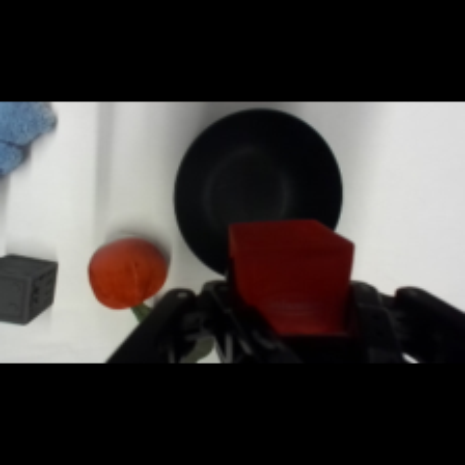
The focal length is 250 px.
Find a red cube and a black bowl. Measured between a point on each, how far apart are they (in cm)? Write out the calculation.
Red cube: at (291, 275), depth ≈ 11.0 cm
Black bowl: at (258, 187), depth ≈ 30.6 cm
Difference across the image ≈ 7.6 cm
Depth difference = 30.6 - 11.0 = 19.6 cm
Straight-line distance = √(difference across the image² + depth difference²) = √(7.6² + 19.6²) = 21.0 cm
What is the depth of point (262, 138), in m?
0.280
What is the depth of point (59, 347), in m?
0.315
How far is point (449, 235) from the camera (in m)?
0.350
